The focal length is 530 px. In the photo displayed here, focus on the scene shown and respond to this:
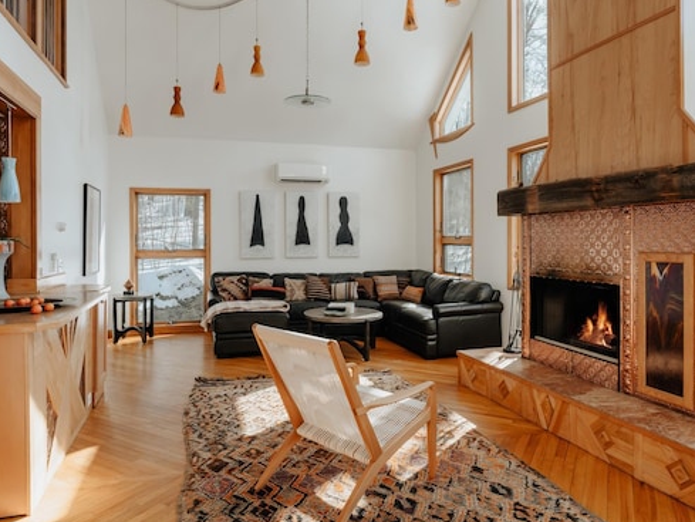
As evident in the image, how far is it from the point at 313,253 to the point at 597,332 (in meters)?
4.85

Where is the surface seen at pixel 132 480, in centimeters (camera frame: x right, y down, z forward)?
(-117, 120, 296)

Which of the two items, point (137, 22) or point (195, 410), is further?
point (137, 22)

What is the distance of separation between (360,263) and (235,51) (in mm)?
3471

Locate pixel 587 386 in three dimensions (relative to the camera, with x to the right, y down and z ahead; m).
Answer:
(1.65, 0.86, 3.62)

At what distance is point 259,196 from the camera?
25.5ft

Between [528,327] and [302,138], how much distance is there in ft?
15.4

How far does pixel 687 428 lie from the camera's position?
2786mm

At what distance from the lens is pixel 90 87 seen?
6098 mm

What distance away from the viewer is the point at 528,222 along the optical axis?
4.43 meters

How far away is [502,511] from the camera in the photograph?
8.32ft

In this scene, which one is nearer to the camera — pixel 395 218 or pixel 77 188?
pixel 77 188

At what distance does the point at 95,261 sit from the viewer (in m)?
6.38

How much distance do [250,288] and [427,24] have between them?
406 cm

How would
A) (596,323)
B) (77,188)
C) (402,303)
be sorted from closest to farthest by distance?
(596,323)
(77,188)
(402,303)

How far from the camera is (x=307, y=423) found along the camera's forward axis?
2822 millimetres

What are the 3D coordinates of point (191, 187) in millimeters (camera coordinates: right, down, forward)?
(-2208, -1049, 7586)

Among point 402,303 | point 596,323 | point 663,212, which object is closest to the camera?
point 663,212

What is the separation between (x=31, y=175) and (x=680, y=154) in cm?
435

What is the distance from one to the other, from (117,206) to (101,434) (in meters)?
4.42

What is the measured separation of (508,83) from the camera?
5699 millimetres

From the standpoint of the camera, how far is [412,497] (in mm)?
2689

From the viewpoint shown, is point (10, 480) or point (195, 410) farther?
point (195, 410)
